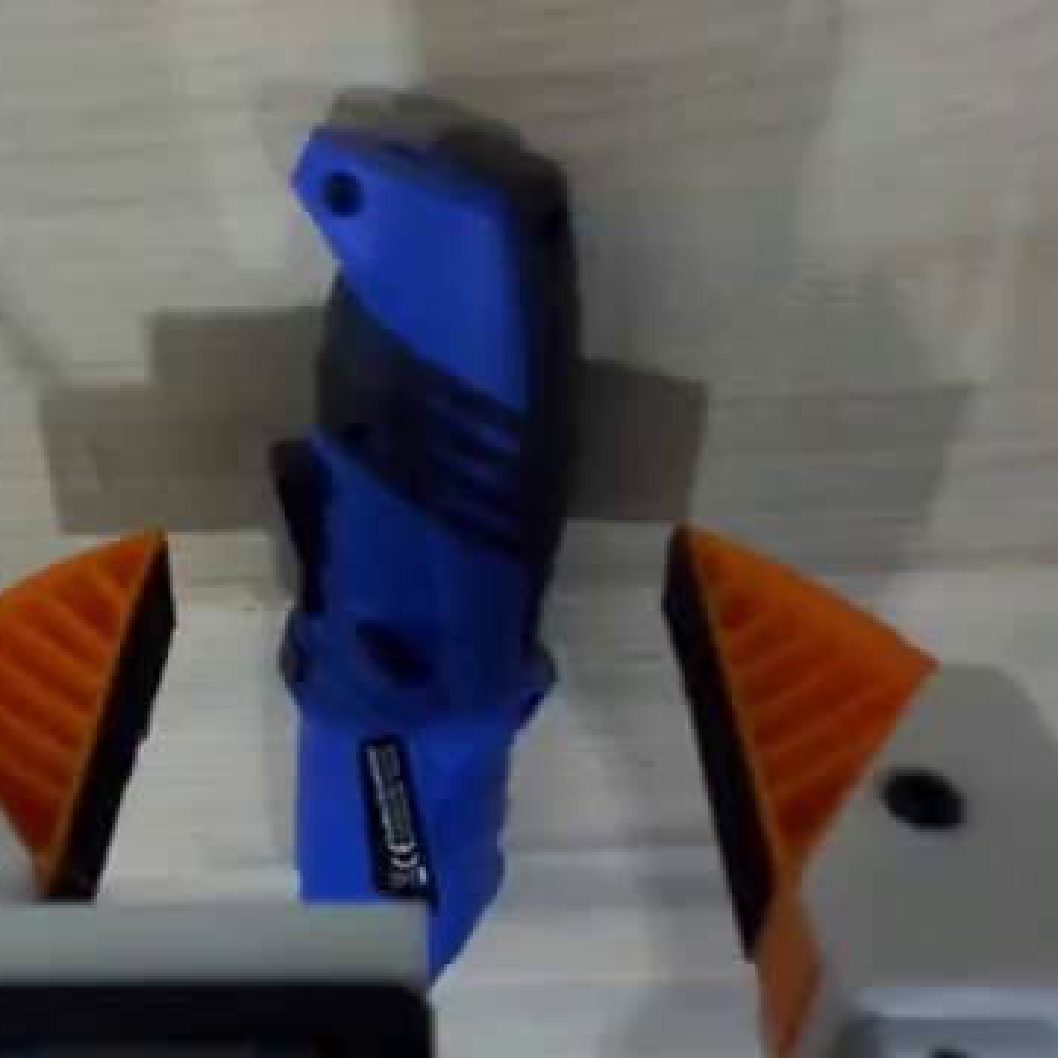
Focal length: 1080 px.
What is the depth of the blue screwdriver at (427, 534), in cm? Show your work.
Physical size ~ 5.0 cm
Edge pixels: (287, 525), (557, 544)
Apparent size = sqrt((557 - 287)**2 + (544 - 525)**2) = 271 px
Depth = focal length * physical size / apparent size = 1080 * 5.0 / 271 = 19.9 cm
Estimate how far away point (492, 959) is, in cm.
31.2
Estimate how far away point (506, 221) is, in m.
0.162
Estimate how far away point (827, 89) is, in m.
0.184
